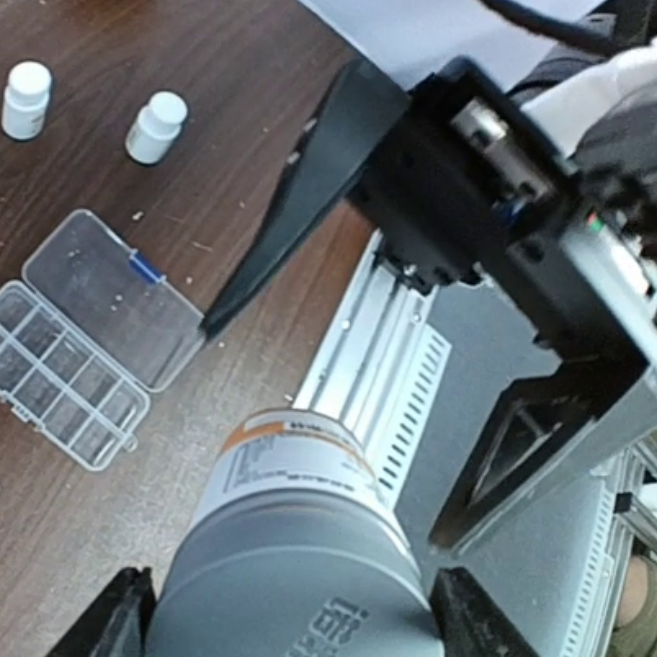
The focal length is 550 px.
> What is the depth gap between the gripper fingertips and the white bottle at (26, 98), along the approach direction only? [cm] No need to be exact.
30 cm
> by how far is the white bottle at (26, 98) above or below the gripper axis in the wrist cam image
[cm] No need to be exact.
9 cm up
